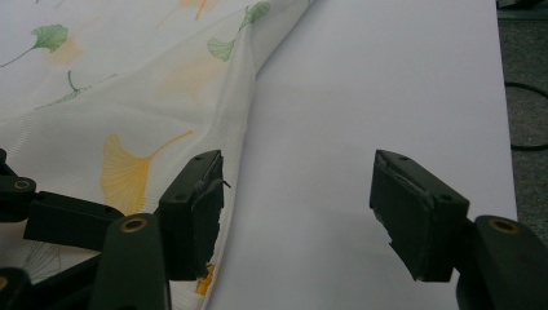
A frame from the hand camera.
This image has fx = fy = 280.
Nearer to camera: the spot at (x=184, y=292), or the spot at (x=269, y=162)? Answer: spot at (x=184, y=292)
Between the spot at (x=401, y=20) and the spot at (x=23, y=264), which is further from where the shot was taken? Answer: spot at (x=401, y=20)
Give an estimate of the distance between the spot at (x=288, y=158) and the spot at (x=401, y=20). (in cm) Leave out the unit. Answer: 12.7
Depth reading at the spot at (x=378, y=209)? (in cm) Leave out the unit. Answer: 9.5
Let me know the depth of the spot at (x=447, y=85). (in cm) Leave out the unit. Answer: 15.9
